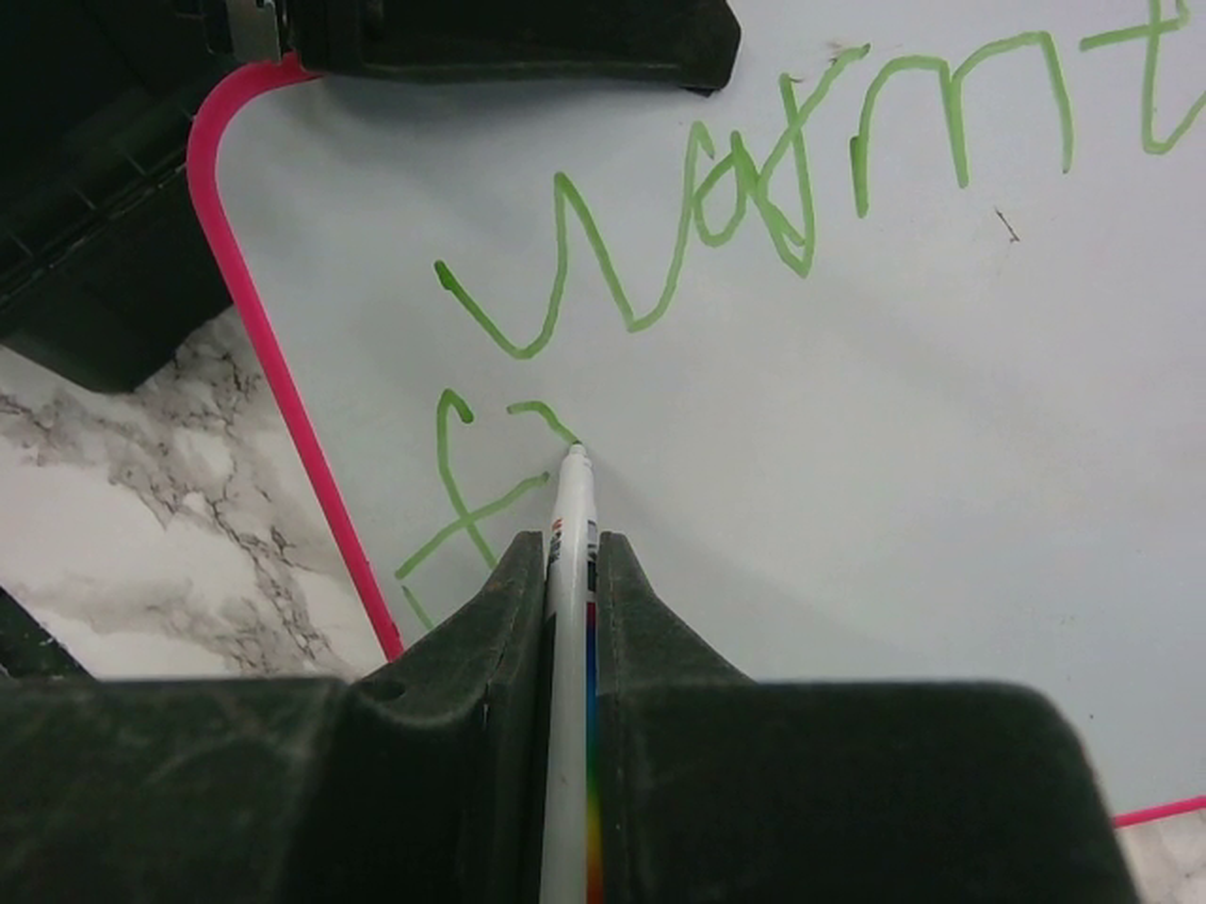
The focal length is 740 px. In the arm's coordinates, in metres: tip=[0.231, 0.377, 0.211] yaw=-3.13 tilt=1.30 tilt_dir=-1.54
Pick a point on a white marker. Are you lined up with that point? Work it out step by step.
White marker: at (575, 535)
Going straight down, the gripper lands at: (578, 554)
Offset right in the picture ≈ 0.001 m
Offset up in the picture ≈ 0.000 m
Picture right, in the arm's axes = (cos(yaw), sin(yaw)) = (cos(-3.13), sin(-3.13)) = (-1.000, -0.012)
Picture up, in the arm's axes = (-sin(yaw), cos(yaw)) = (0.012, -1.000)
Move = offset right * picture right + offset up * picture up = 0.001 * (-1.000, -0.012) + 0.000 * (0.012, -1.000) = (-0.001, 0.000) m
New position = tip + move = (0.231, 0.377) + (-0.001, 0.000) = (0.230, 0.377) m
Length of the move = sqrt((-0.001)^2 + 0.000^2) = 0.001 m
Lined up (within 0.02 m)? 0.001 < 0.02, so yes
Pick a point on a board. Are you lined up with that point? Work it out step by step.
Board: at (856, 311)
Going straight down, the gripper lands at: (578, 554)
Offset right in the picture ≈ 0.067 m
Offset up in the picture ≈ 0.062 m
Picture right, in the arm's axes = (cos(yaw), sin(yaw)) = (cos(-3.13), sin(-3.13)) = (-1.000, -0.012)
Picture up, in the arm's axes = (-sin(yaw), cos(yaw)) = (0.012, -1.000)
Move = offset right * picture right + offset up * picture up = 0.067 * (-1.000, -0.012) + 0.062 * (0.012, -1.000) = (-0.066, -0.063) m
New position = tip + move = (0.231, 0.377) + (-0.066, -0.063) = (0.165, 0.314) m
Length of the move = sqrt((-0.066)^2 + (-0.063)^2) = 0.091 m
Lined up (within 0.02 m)? 0.091 >= 0.02, so no
